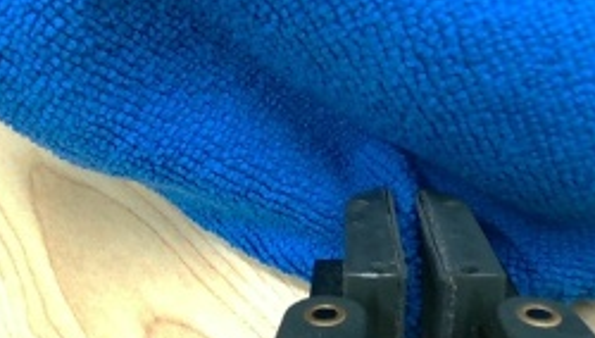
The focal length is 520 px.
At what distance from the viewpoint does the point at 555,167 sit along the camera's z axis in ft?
0.245

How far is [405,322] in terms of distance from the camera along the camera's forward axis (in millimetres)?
83

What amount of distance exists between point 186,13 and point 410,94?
3.9cm

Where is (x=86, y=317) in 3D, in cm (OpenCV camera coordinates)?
(-4.6, 3.3, 11.7)

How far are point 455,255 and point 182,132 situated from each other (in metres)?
0.050

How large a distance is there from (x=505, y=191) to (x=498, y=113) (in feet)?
0.047

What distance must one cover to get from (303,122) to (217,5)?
0.080ft

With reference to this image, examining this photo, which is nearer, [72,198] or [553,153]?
[553,153]

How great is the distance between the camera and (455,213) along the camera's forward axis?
0.086m

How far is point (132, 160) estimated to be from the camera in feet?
0.304

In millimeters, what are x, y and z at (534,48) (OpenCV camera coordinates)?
(34, -17, 71)

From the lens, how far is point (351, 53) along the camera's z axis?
91 millimetres

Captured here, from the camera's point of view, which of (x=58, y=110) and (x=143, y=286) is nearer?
(x=58, y=110)

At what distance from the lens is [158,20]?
83 millimetres

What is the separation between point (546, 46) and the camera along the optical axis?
0.069 metres

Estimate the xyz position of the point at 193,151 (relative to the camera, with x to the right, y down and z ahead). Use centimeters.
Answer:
(-1.7, -0.3, 9.2)

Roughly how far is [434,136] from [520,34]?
20 mm

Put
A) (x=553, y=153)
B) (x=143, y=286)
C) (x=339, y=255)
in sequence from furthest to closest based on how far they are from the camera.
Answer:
1. (x=143, y=286)
2. (x=339, y=255)
3. (x=553, y=153)

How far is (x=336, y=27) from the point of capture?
89 mm

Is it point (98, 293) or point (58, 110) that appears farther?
point (98, 293)

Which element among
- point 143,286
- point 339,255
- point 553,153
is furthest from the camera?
point 143,286

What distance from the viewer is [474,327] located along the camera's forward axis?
0.069 meters

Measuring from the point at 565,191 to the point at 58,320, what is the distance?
106 mm
